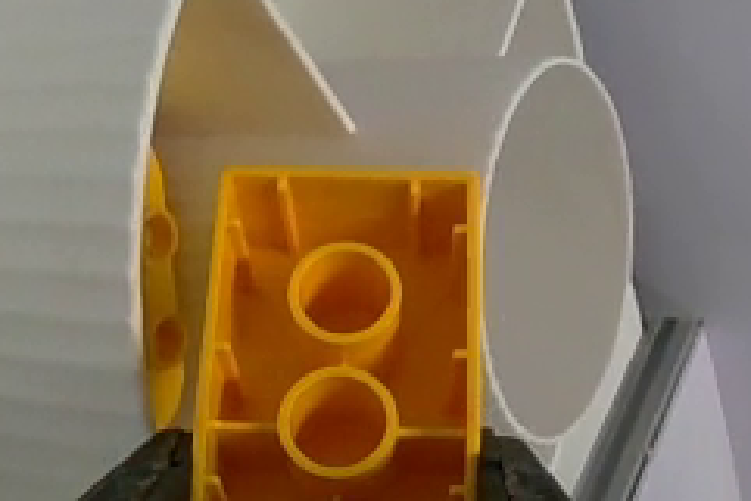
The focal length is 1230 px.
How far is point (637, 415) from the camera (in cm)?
62.0
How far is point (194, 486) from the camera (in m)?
0.134
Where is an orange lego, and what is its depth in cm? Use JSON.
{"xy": [338, 362], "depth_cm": 14.6}
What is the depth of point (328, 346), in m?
0.143
